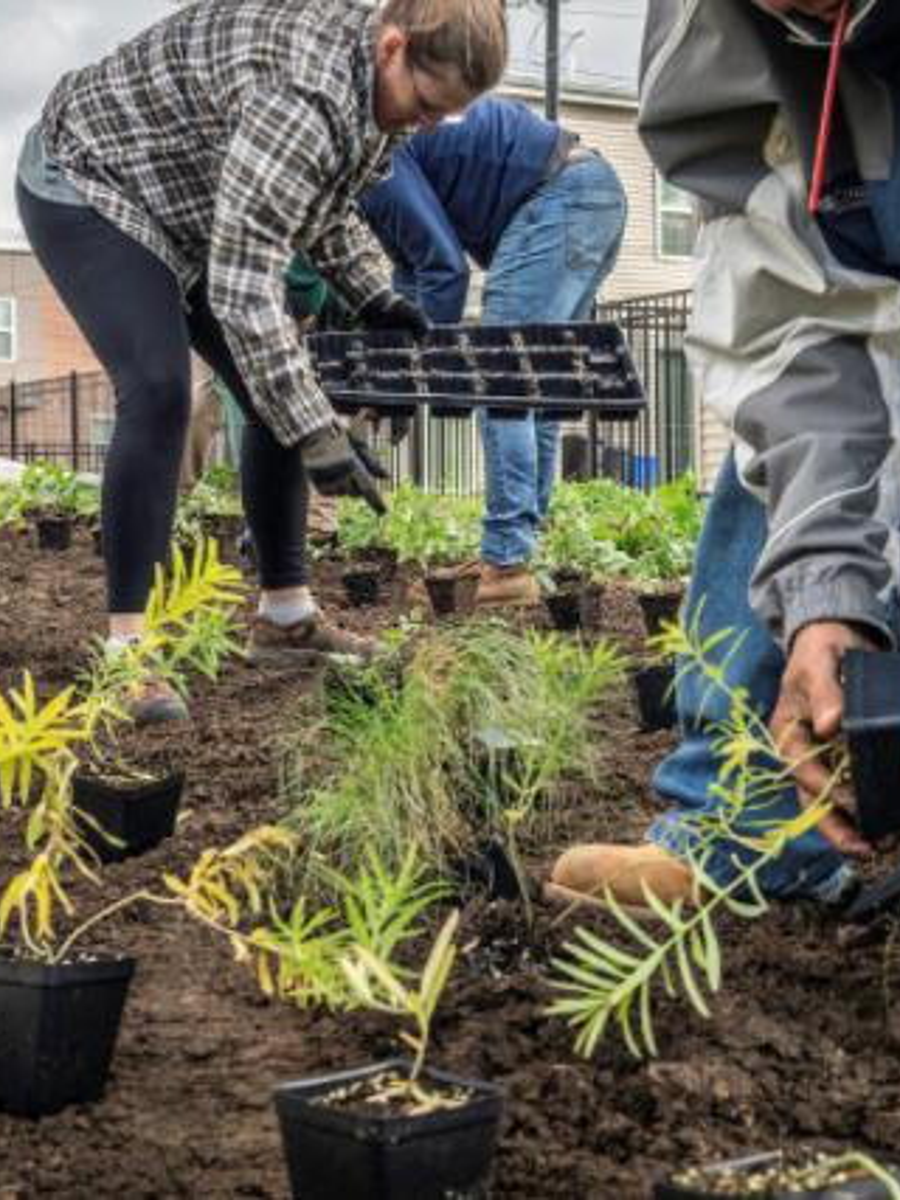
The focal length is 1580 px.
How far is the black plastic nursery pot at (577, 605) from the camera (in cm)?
438.3
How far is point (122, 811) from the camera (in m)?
2.324
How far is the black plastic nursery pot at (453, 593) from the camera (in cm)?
477.0
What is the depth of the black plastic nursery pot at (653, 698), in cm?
302.9
